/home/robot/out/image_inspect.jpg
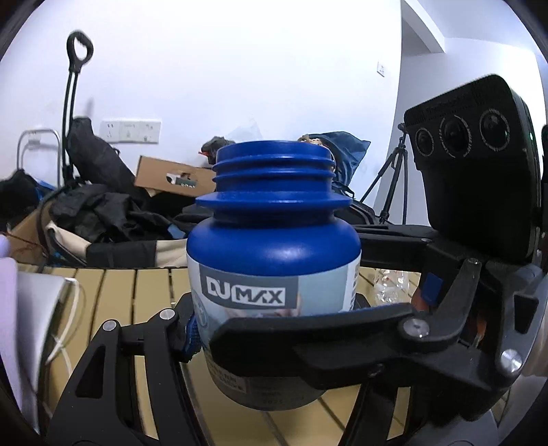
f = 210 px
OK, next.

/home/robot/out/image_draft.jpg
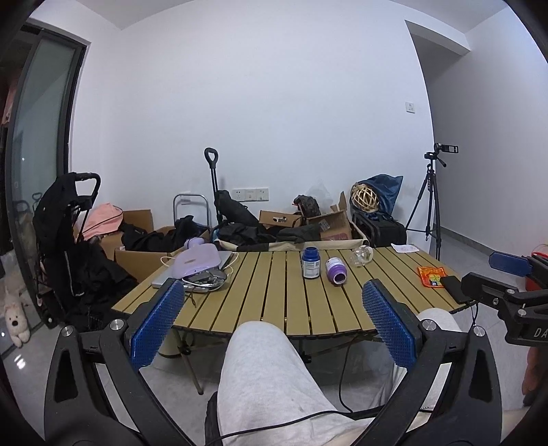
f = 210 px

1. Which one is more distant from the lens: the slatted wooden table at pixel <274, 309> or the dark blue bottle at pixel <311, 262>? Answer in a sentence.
It would be the dark blue bottle.
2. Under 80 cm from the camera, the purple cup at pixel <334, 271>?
yep
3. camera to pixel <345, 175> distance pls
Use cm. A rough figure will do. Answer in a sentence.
I'd estimate 139 cm.
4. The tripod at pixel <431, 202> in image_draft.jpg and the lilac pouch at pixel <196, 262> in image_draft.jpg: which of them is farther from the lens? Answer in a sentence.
The tripod, it's more distant.
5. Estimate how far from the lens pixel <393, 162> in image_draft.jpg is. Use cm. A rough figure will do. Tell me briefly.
Roughly 134 cm from the viewpoint.
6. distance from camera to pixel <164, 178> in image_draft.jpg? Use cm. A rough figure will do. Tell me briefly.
144 cm from the camera.
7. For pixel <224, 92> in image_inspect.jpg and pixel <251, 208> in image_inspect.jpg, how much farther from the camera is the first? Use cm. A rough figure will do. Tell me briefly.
Looks like 65 cm.
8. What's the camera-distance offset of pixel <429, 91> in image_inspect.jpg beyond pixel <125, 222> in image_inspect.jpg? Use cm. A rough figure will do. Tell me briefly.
Just about 52 cm.
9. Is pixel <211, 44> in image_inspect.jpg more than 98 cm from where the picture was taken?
nope
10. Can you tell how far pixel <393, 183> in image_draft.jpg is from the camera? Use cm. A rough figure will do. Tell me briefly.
Maybe 120 cm.
